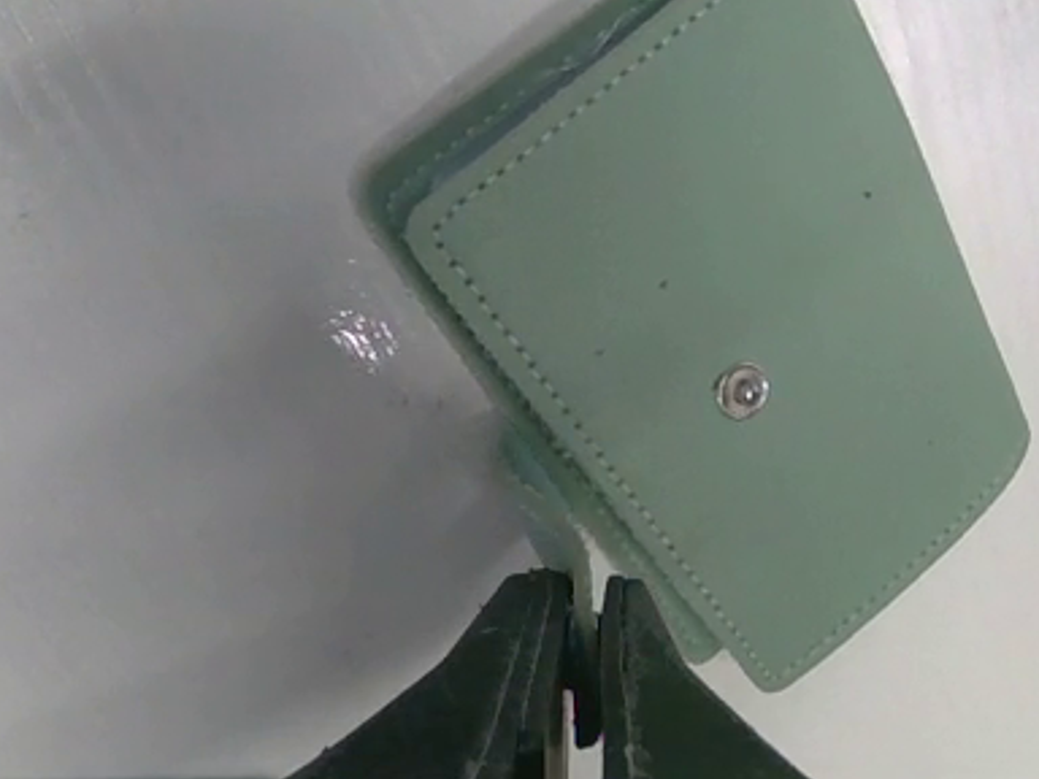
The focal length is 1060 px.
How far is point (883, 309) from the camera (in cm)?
16.2
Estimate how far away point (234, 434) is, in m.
0.147
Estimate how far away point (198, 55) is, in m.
0.130
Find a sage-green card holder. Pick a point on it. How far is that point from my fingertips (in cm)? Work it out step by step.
Where the fingertips would meet: pixel (595, 588), depth ≈ 15.0 cm
Sage-green card holder: pixel (675, 233), depth ≈ 14.7 cm
Ahead = object depth - fingertip depth = 14.7 - 15.0 = -0.3 cm
Right of the fingertips ≈ 1.1 cm
Down from the fingertips ≈ -4.9 cm
Total distance = sqrt(ahead^2 + right^2 + down^2) = sqrt((-0.3)^2 + 1.1^2 + (-4.9)^2) = 5.0 cm
